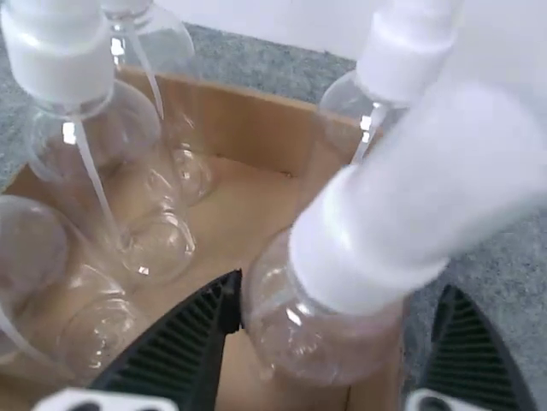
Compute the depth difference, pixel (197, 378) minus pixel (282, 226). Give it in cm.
-12.4 centimeters
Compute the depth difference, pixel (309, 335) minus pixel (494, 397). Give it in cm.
2.1 centimeters
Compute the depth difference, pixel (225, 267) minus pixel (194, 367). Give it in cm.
10.6 centimeters
